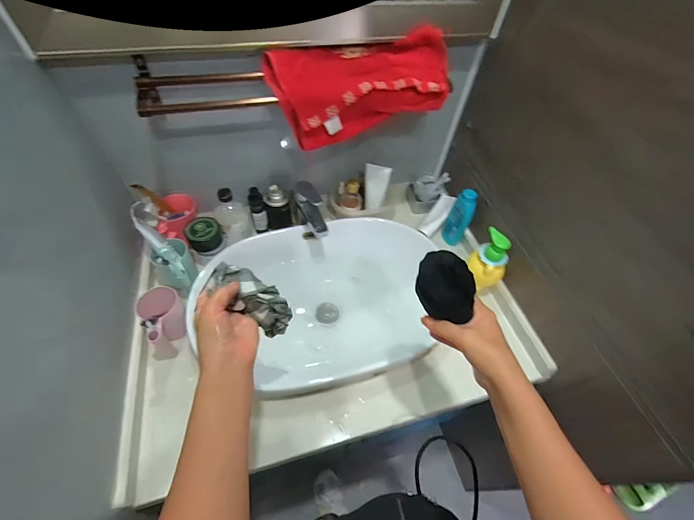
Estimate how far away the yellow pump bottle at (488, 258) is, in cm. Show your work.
Opposite edges: (509, 240), (476, 288)
Actual size ≈ 13.5 cm
Apparent size = √((509 − 476)² + (288 − 240)²) = 58 px
Focal length ≈ 320 px
Distance = focal length × actual size ÷ apparent size = 320 × 13.5 ÷ 58 = 74.5 cm
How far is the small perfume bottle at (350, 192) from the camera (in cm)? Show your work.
Opposite edges: (353, 178), (353, 210)
Actual size ≈ 8.1 cm
Apparent size = 210 − 178 = 32 px
Distance = focal length × actual size ÷ apparent size = 320 × 8.1 ÷ 32 = 81.0 cm
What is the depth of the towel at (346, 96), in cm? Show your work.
Opposite edges: (268, 86), (447, 56)
Actual size ≈ 34.0 cm
Apparent size = √((447 − 268)² + (86 − 56)²) = 181 px
Distance = focal length × actual size ÷ apparent size = 320 × 34.0 ÷ 181 = 60.1 cm
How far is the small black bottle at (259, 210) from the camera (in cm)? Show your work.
Opposite edges: (252, 186), (263, 232)
Actual size ≈ 11.8 cm
Apparent size = √((263 − 252)² + (232 − 186)²) = 47 px
Distance = focal length × actual size ÷ apparent size = 320 × 11.8 ÷ 47 = 80.3 cm
